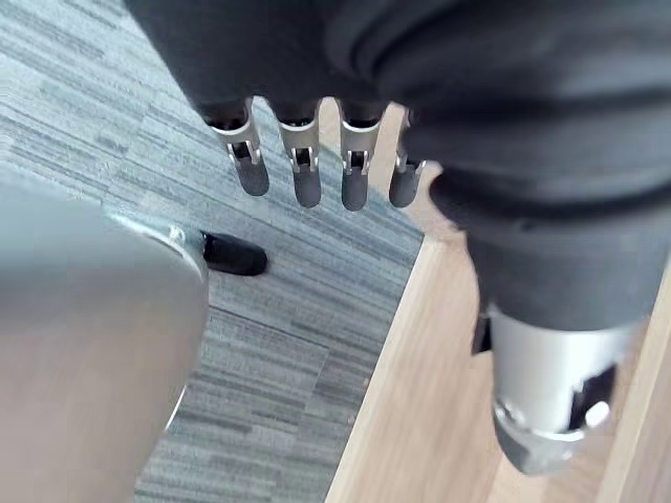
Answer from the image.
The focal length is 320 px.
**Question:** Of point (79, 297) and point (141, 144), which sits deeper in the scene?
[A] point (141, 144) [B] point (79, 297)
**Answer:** A

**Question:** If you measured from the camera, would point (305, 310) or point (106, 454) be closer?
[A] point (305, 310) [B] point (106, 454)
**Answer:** B

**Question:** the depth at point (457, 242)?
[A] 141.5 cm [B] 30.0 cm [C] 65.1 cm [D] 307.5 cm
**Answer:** C

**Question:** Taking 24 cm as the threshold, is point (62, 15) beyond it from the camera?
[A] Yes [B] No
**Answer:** A

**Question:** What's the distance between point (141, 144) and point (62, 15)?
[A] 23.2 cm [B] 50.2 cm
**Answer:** A

